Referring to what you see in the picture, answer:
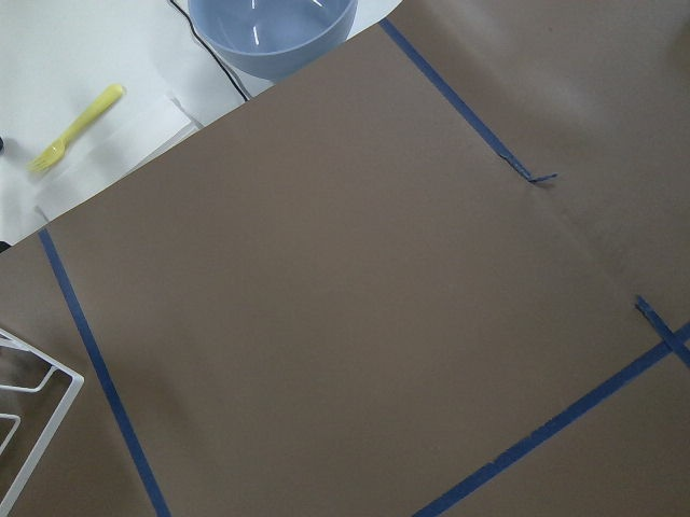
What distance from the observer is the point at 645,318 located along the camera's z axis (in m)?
0.387

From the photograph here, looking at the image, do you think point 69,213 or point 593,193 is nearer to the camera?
point 593,193

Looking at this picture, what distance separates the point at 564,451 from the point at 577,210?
0.636 ft

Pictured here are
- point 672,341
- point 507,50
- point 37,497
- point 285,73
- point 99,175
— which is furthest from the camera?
point 99,175

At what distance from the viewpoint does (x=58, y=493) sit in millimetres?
404

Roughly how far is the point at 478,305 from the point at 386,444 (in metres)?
0.131

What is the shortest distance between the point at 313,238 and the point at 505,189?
173mm

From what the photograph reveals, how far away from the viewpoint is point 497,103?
1.526 ft

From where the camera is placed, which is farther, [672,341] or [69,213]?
[69,213]

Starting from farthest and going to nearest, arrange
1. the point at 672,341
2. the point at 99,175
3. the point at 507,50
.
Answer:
the point at 99,175, the point at 507,50, the point at 672,341

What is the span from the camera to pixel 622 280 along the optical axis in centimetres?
39.8

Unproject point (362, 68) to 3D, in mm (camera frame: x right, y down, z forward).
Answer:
(17, -192, 498)

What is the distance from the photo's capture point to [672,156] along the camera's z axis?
42.6cm

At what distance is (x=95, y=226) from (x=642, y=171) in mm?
497

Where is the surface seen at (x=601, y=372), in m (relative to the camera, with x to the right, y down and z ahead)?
(0.193, 0.084, 0.379)

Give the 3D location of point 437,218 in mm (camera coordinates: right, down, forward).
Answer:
(80, -38, 437)

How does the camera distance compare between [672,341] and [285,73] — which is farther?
[285,73]

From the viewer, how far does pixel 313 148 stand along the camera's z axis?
0.476 meters

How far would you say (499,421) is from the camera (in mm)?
377

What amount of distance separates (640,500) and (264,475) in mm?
272

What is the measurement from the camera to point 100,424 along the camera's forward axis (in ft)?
1.371

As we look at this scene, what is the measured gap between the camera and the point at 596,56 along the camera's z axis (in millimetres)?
468

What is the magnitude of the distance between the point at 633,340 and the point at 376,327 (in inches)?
7.74
